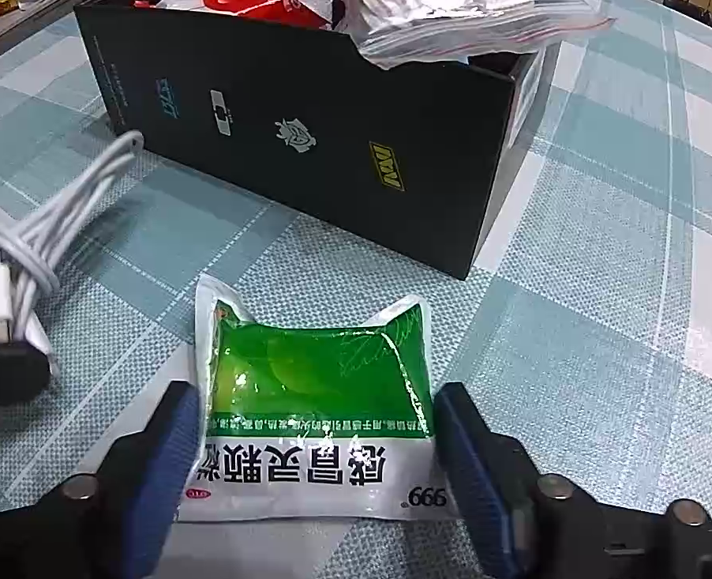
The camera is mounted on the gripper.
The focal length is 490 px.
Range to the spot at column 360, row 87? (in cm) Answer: Roughly 12 centimeters
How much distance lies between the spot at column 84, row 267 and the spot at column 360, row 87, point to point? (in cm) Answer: Roughly 12 centimeters
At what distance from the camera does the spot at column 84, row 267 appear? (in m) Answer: Roughly 0.16 meters
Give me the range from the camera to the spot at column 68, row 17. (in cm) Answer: Roughly 34 centimeters
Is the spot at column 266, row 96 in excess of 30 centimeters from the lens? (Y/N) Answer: N
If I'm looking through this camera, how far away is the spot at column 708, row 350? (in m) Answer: Roughly 0.14 meters
